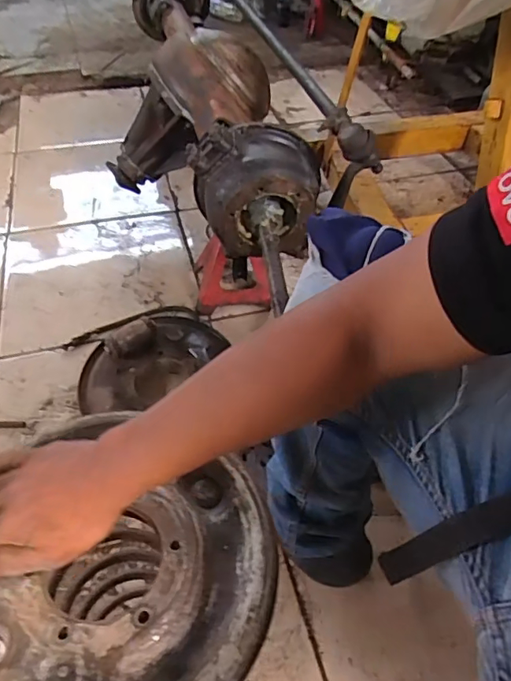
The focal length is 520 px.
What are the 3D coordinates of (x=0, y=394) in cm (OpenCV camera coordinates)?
(-44.3, 9.1, 90.1)

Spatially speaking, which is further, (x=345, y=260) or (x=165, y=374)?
(x=165, y=374)

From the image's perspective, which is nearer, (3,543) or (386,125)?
(3,543)

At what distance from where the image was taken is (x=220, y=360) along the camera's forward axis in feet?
1.20

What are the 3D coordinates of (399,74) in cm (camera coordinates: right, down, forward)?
(50.3, -93.1, 177.3)

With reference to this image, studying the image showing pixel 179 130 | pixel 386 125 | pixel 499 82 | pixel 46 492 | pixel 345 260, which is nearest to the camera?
pixel 46 492

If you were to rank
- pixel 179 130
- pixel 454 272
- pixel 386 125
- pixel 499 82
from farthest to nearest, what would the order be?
pixel 386 125
pixel 179 130
pixel 499 82
pixel 454 272

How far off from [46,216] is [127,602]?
97.1 centimetres

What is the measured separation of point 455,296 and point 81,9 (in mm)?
2597

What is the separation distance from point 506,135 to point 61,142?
4.129ft

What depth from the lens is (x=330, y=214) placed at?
466 mm

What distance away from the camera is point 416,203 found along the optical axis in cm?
133.9

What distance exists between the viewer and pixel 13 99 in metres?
1.67

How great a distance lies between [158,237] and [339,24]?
140.6cm

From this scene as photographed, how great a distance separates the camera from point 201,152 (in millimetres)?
718

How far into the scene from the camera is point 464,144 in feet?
4.25

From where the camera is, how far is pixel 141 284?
43.87 inches

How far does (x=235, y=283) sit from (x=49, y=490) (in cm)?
77.0

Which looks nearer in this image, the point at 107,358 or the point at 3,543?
the point at 3,543

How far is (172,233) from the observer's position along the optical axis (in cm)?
124.5

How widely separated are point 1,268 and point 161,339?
0.45 metres

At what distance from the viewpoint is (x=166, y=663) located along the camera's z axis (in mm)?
387

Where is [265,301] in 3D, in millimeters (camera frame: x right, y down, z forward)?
(21, -83, 1059)
